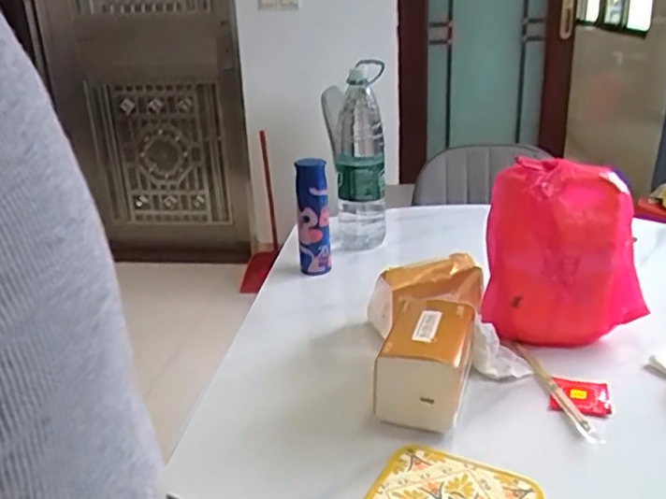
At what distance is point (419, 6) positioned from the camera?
2210mm

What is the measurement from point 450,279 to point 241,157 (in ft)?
6.932

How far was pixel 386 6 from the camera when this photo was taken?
222.3cm

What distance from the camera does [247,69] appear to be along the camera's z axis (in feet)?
8.472

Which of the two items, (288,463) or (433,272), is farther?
(433,272)

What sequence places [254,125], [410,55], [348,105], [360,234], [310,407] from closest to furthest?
[310,407] < [348,105] < [360,234] < [410,55] < [254,125]

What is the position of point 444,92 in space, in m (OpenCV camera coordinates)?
(0.415, -0.582, 2.382)

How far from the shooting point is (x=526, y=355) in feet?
2.719

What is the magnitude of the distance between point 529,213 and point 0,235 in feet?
2.410

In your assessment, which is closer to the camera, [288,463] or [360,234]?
[288,463]

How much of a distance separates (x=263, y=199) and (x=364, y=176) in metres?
1.727

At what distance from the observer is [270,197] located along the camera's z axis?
2784 millimetres

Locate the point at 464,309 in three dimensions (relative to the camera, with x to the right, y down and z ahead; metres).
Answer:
(0.158, 0.073, 0.771)

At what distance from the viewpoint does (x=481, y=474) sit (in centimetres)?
62.9

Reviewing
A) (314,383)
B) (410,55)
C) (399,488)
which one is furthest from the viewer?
(410,55)

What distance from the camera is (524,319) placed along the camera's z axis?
867 millimetres

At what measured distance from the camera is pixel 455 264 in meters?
0.869

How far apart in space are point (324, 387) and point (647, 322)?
1.847 ft

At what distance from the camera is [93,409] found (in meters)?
0.170

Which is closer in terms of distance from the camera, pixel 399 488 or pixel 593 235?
pixel 399 488

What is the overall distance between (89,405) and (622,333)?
0.927 metres

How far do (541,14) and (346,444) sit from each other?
1.818 m

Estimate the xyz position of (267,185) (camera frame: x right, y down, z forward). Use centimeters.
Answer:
(-28.5, -27.7, 276.8)
